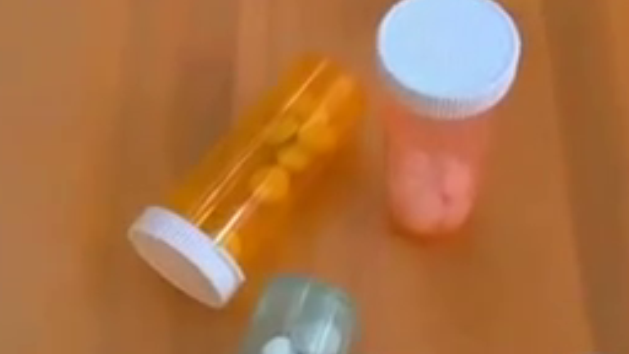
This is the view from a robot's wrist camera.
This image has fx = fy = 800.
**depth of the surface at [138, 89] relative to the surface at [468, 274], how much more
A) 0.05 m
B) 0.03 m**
B

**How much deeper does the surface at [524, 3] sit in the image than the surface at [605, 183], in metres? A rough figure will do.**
0.03 m

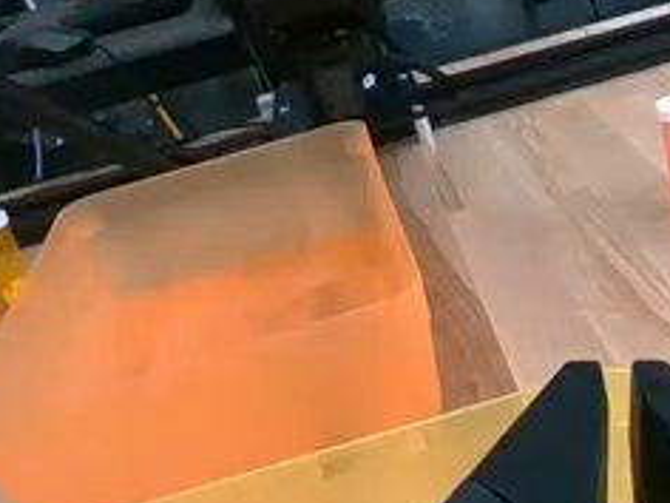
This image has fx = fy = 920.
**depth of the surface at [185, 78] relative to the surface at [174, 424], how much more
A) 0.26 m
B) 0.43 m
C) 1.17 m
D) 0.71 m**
D

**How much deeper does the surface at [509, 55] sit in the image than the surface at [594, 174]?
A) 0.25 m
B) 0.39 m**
A

